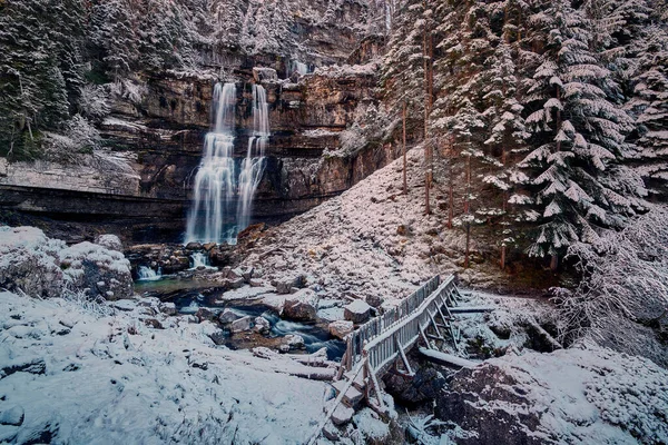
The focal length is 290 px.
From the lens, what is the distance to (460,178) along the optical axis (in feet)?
59.7

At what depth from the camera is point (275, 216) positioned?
111 ft

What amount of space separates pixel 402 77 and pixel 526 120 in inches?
429

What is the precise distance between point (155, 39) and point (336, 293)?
34.7 meters

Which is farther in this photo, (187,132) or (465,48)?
(187,132)

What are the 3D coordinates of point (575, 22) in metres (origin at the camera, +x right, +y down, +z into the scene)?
(9.71, -8.05, 11.69)

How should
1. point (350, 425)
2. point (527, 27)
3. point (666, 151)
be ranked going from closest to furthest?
1. point (350, 425)
2. point (666, 151)
3. point (527, 27)

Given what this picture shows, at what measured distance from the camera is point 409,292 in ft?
44.2

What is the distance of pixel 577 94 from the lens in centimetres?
1154

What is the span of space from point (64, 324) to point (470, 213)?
15.8m

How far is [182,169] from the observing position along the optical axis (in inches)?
1222

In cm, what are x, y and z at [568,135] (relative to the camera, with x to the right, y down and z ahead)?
(954, -356, 1180)

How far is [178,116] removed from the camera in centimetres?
3244

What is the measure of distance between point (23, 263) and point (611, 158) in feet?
67.5

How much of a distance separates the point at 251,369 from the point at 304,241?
1571 centimetres

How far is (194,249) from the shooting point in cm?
2652

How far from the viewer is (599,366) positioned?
5336mm

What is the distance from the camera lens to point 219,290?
55.9 ft

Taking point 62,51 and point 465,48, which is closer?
point 465,48

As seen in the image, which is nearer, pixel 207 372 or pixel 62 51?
pixel 207 372

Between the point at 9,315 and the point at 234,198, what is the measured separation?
28096 millimetres

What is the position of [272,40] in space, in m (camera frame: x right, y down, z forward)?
(-9.24, -27.21, 43.38)

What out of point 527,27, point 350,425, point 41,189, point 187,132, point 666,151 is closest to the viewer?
point 350,425
